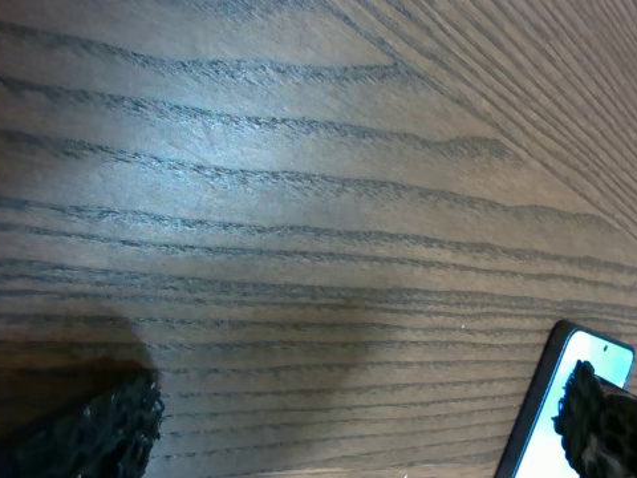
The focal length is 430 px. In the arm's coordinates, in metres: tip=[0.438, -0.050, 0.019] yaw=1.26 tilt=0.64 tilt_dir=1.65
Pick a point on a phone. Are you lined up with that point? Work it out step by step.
Phone: at (534, 456)
Where the gripper would land if it went straight down: (303, 343)
Offset right in the image ≈ 0.108 m
Offset up in the image ≈ -0.081 m
Image right, in the arm's axes = (cos(yaw), sin(yaw)) = (cos(1.26), sin(1.26)) = (0.306, 0.952)
Image up, in the arm's axes = (-sin(yaw), cos(yaw)) = (-0.952, 0.306)
Move = offset right × image right + offset up × image up = 0.108 × (0.306, 0.952) + (-0.081) × (-0.952, 0.306) = (0.110, 0.078) m
Target = tip + move = (0.438, -0.050) + (0.110, 0.078) = (0.548, 0.028) m
Distance to move = √(0.110² + 0.078²) = 0.135 m
Lined up (within 0.02 m)? 0.135 ≥ 0.02, so no
